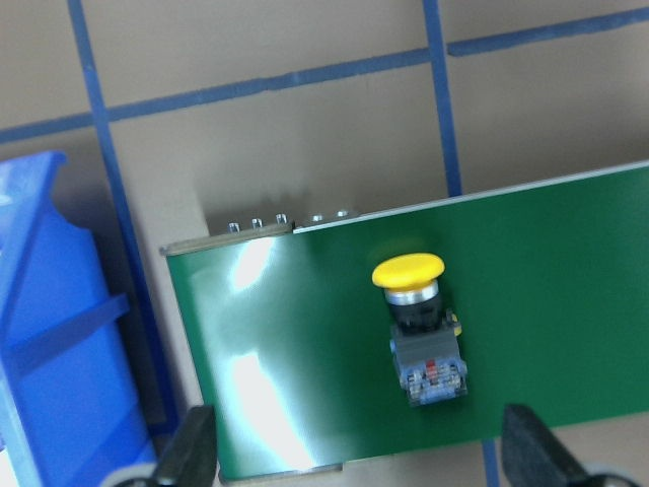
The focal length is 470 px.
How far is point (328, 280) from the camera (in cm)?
27.9
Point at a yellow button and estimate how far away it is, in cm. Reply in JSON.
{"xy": [411, 271], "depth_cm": 26.7}
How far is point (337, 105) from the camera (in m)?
0.330
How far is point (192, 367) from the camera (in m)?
0.362
